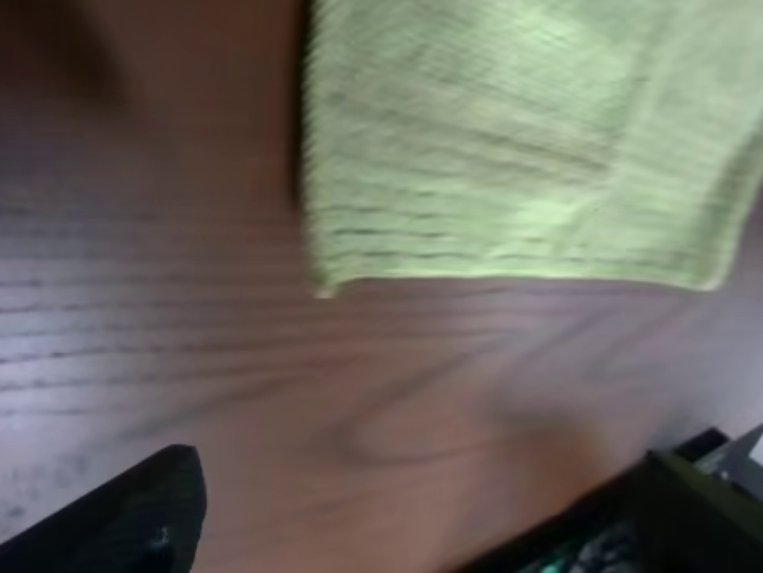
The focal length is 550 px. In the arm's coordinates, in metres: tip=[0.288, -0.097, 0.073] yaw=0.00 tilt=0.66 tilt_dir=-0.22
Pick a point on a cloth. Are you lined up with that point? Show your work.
Cloth: at (550, 109)
Going straight down, the gripper lands at: (219, 255)
Gap right in the image ≈ 0.128 m
Gap up in the image ≈ 0.019 m
Image right, in the arm's axes = (cos(yaw), sin(yaw)) = (cos(0.00), sin(0.00)) = (1.000, 0.000)
Image up, in the arm's axes = (-sin(yaw), cos(yaw)) = (0.000, 1.000)
Move = gap right × image right + gap up × image up = 0.128 × (1.000, 0.000) + 0.019 × (0.000, 1.000) = (0.128, 0.019) m
New position = tip + move = (0.288, -0.097) + (0.128, 0.019) = (0.416, -0.078) m
Distance to move = √(0.128² + 0.019²) = 0.129 m
Lined up (within 0.02 m)? 0.129 ≥ 0.02, so no
